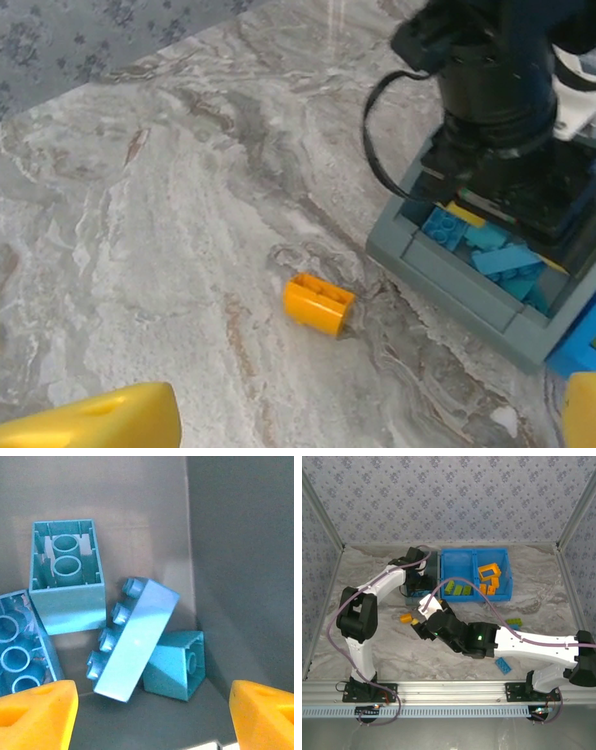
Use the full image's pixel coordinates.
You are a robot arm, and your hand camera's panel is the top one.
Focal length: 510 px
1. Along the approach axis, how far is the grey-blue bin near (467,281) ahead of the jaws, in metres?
0.23 metres
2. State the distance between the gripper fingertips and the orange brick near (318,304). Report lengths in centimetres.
28 centimetres
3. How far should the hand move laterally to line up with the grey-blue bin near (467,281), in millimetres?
right 73 millimetres
